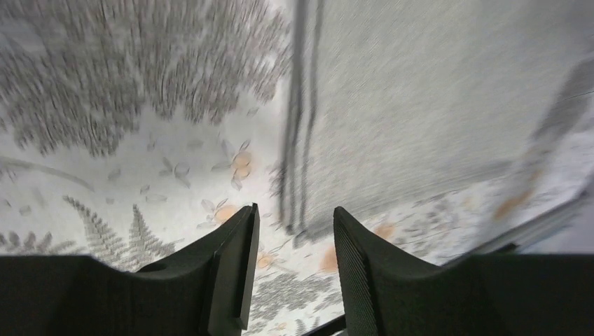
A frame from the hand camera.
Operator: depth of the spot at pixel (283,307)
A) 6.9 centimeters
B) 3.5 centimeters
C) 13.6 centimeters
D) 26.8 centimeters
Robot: D
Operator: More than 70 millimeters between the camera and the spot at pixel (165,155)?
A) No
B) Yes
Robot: B
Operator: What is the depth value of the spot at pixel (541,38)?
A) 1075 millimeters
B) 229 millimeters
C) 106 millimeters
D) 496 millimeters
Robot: B
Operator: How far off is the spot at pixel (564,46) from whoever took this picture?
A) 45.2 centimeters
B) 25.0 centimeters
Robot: B
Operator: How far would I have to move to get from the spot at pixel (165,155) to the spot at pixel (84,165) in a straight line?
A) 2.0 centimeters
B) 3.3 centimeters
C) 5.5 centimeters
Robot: B
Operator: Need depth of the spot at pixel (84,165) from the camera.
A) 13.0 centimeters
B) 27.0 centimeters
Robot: A
